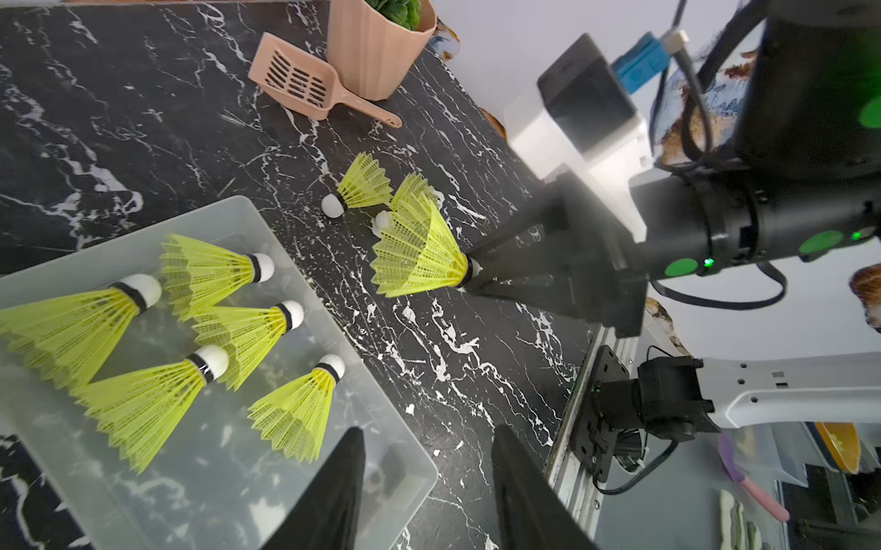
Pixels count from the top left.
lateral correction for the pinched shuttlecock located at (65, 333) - left
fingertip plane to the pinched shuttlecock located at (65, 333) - 8.8 cm
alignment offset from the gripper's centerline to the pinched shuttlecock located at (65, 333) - left 22.3 cm, down 3.0 cm
